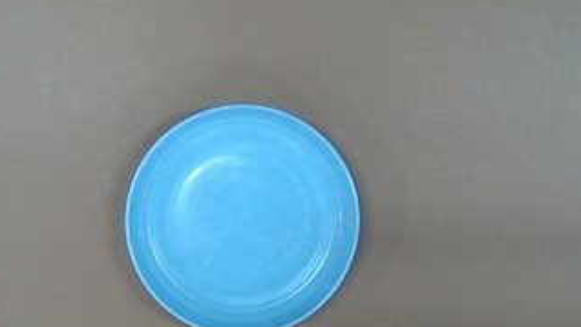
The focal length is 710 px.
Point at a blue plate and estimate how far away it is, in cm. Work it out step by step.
Pixel: (243, 207)
Endpoints: (126, 220), (359, 220)
Apparent size = 359 - 126 = 233 px
Real size: about 20.1 cm
Distance = focal length * real size / apparent size = 710 * 20.1 / 233 = 61.2 cm
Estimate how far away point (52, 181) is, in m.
0.62
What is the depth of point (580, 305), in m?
0.65
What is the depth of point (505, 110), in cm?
62.5
